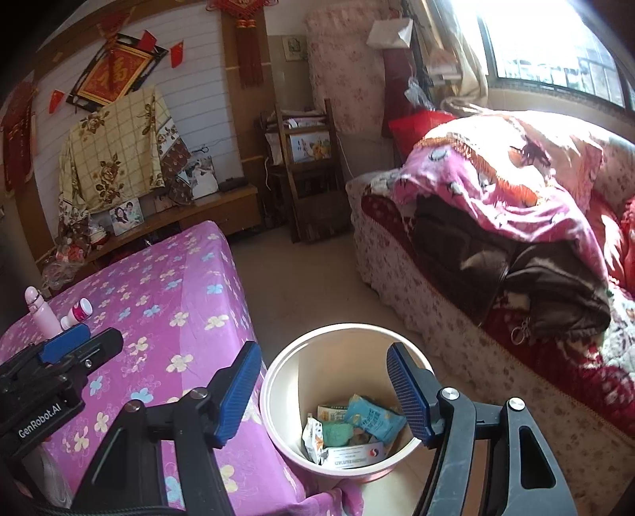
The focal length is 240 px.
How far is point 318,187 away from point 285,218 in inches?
15.73

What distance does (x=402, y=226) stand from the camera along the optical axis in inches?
25.39

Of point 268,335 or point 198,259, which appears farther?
point 268,335

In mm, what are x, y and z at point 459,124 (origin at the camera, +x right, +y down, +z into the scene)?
(413, -466, 531)

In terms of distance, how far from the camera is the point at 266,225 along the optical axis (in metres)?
1.838

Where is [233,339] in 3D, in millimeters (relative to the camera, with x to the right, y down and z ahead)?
(-127, 85, 330)

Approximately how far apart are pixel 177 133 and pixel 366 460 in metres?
1.850

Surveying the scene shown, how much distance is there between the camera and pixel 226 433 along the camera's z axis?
2.62 inches

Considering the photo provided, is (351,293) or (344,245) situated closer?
(351,293)

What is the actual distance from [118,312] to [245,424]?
1.428 feet

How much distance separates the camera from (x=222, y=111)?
4.384ft

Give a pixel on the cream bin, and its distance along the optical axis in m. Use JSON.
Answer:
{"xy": [278, 381], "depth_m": 0.376}

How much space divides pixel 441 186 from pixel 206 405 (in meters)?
0.549

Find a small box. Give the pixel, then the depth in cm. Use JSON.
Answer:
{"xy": [353, 453], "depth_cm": 38.6}

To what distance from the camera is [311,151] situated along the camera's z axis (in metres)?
1.360

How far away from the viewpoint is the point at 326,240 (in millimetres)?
1559

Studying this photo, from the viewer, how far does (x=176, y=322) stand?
0.365 metres

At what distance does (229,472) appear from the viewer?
166 mm

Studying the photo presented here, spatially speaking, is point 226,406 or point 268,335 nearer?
point 226,406
